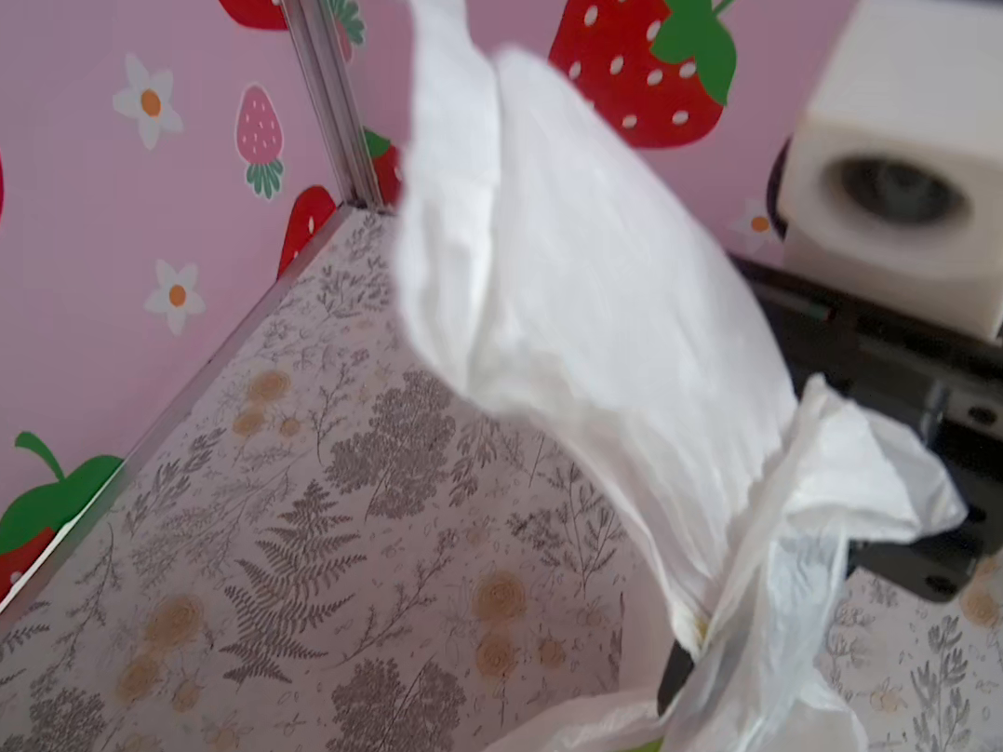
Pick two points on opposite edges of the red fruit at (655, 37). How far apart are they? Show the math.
Physical size ≈ 16.0 cm
Edges: (562, 16), (736, 57)
Apparent size = √((736 - 562)² + (57 - 16)²) = 179 px
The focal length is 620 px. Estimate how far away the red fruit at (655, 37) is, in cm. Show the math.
Distance from the camera = focal length × physical size / apparent size = 620 × 16.0 / 179 = 55.4 cm
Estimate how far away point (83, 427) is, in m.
0.521
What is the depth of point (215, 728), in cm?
41.7
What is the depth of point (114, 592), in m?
0.472
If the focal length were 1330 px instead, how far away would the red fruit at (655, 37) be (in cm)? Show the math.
Distance from the camera = focal length × physical size / apparent size = 1330 × 16.0 / 179 = 118.9 cm
